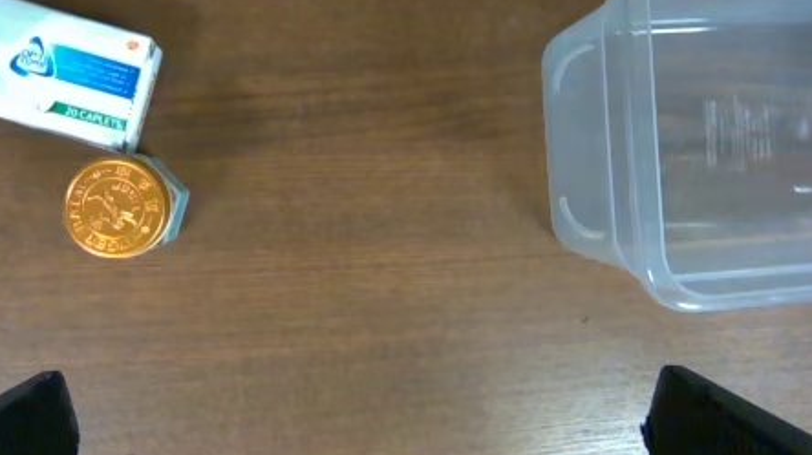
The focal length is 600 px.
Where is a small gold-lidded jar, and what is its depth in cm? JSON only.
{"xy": [123, 196], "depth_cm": 22.6}
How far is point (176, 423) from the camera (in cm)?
28.2
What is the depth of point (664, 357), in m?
0.315
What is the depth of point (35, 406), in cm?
8.4
